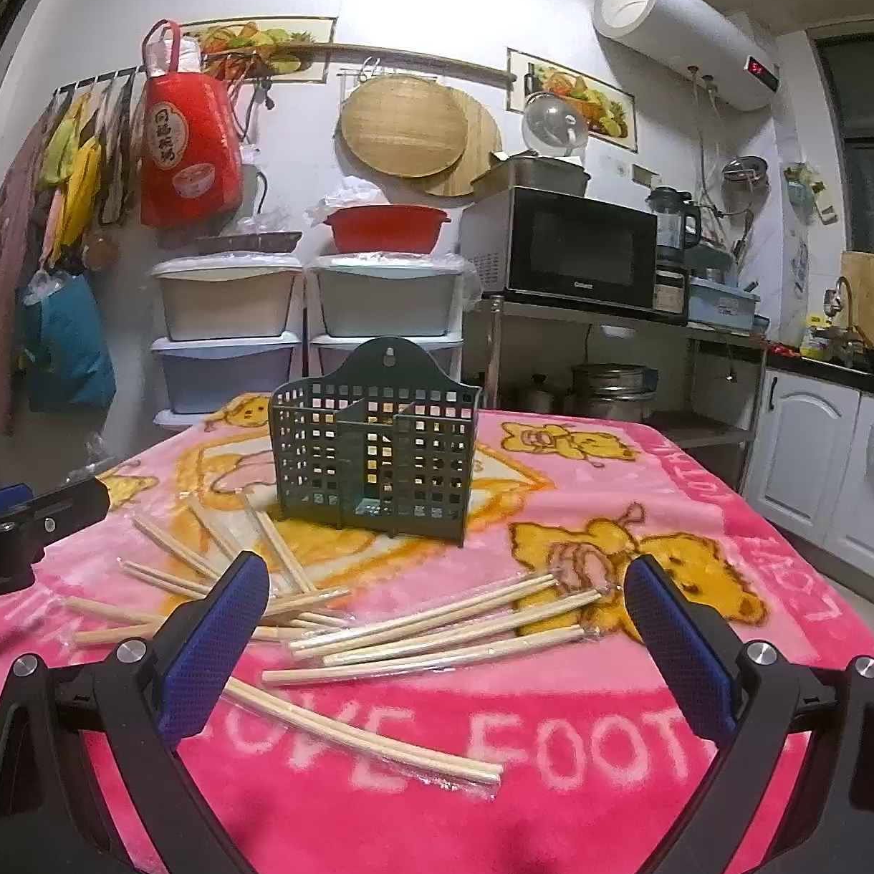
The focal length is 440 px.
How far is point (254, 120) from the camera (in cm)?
93.6
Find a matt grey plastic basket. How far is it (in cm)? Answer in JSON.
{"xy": [372, 443], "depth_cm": 35.7}
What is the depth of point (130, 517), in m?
0.346
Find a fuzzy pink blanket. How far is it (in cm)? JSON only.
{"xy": [595, 747], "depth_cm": 16.5}
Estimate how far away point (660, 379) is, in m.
1.659
